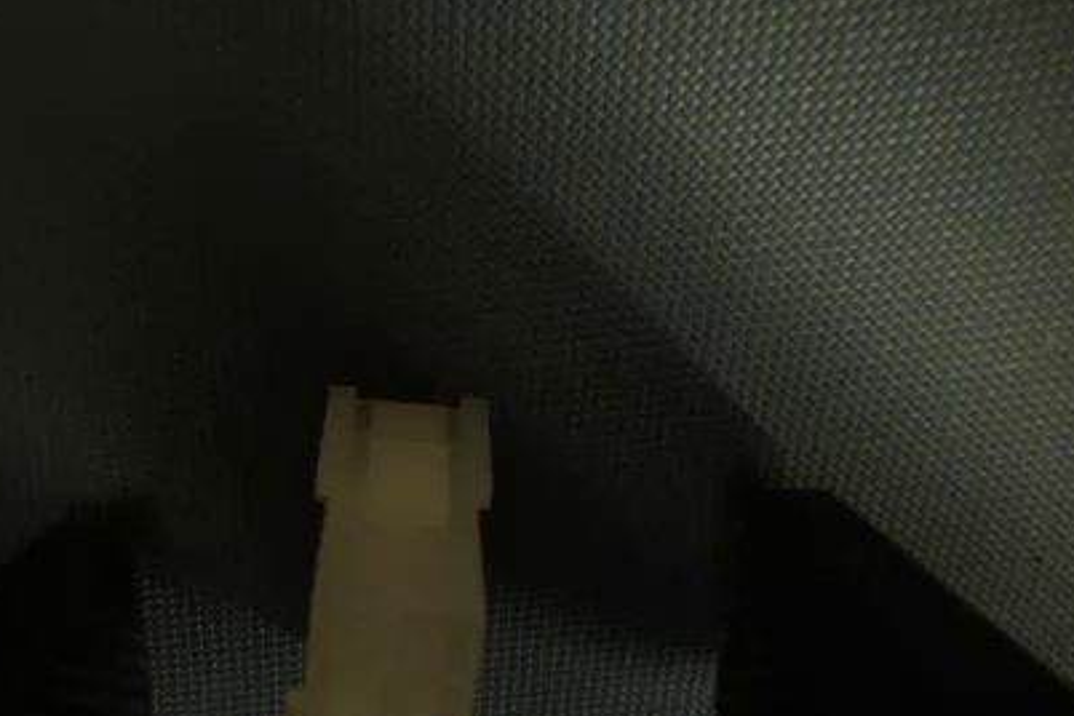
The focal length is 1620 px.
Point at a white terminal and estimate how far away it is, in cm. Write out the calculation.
Pixel: (391, 639)
Edge pixels: (309, 631), (481, 654)
Size in the image = √((481 − 309)² + (654 − 631)²) = 174 px
Physical size ≈ 1.1 cm
Depth = focal length × physical size ÷ size in the image = 1620 × 1.1 ÷ 174 = 10.2 cm
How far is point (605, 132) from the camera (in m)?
0.116
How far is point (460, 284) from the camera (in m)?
0.122
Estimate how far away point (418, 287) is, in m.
0.122
